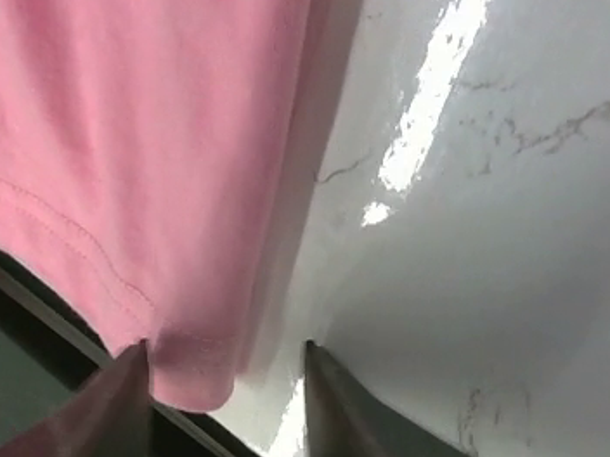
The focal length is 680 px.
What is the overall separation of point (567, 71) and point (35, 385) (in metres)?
0.182

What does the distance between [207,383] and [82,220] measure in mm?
51

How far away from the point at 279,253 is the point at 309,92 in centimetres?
3.6

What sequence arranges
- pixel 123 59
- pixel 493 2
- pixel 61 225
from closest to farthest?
pixel 493 2, pixel 123 59, pixel 61 225

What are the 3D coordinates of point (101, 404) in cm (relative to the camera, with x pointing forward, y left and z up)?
(10.2, 3.2, -2.8)

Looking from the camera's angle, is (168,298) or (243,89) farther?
(168,298)

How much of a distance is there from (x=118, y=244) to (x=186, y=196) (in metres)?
0.026

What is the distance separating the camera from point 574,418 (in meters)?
0.125

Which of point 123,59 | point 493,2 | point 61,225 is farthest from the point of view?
point 61,225

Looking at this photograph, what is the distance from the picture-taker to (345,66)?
0.428 feet

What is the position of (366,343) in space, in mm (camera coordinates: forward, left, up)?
(144, -13, -24)

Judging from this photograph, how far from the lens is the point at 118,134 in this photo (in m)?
0.148

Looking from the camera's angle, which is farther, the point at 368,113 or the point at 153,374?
the point at 153,374

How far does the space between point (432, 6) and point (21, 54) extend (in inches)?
3.60

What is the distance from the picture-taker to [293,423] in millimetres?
161

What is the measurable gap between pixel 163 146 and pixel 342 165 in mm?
37

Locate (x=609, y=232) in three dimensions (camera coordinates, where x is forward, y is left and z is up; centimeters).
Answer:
(11.4, -4.9, -0.1)

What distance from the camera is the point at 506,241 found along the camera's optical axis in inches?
4.85

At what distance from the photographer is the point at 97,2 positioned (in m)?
0.143

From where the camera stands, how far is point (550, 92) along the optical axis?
0.372 feet

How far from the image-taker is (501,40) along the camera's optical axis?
0.115 m

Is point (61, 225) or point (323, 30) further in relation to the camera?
point (61, 225)

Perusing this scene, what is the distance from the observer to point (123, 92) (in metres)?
0.144
